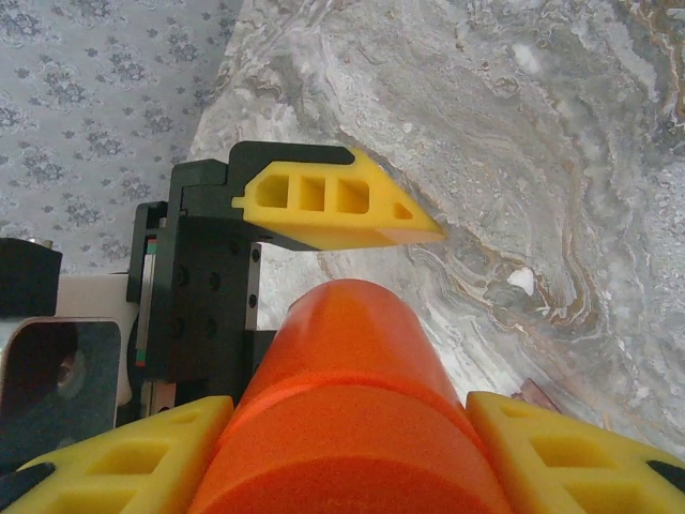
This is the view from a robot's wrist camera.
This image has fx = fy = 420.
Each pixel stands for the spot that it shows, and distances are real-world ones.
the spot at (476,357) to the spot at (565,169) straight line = 161 millimeters
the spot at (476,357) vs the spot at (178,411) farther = the spot at (476,357)
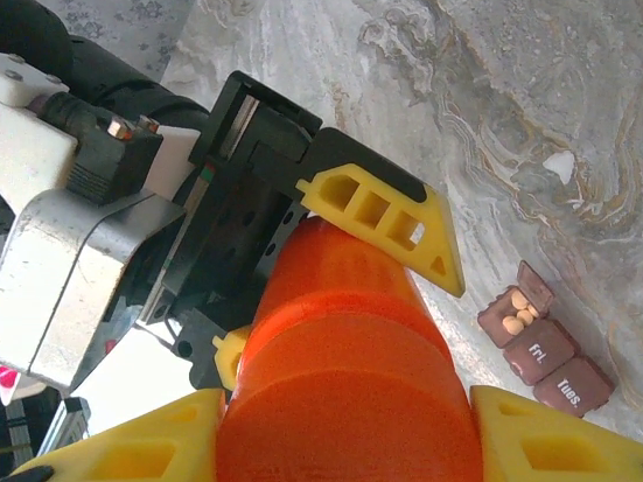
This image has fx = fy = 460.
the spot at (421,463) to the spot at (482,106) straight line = 308 millimeters
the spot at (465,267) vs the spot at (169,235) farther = the spot at (465,267)
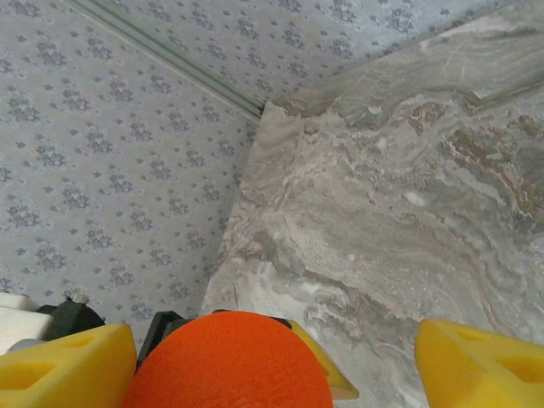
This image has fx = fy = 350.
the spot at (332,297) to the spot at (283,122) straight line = 409 millimeters
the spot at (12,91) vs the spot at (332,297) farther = the spot at (12,91)
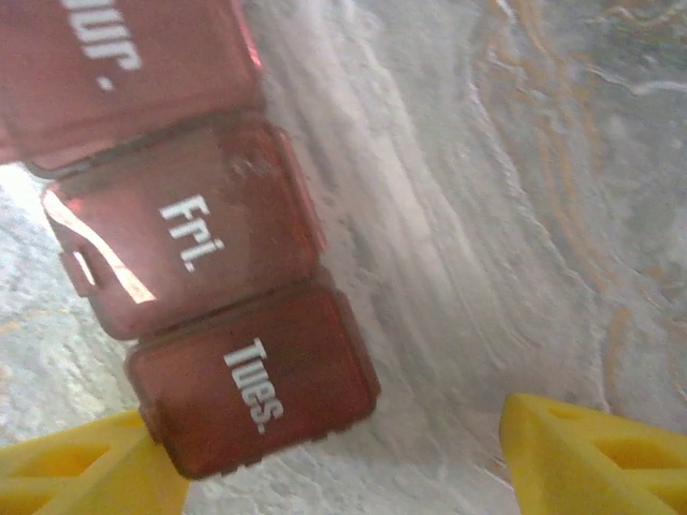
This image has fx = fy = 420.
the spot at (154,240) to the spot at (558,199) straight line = 83 millimeters
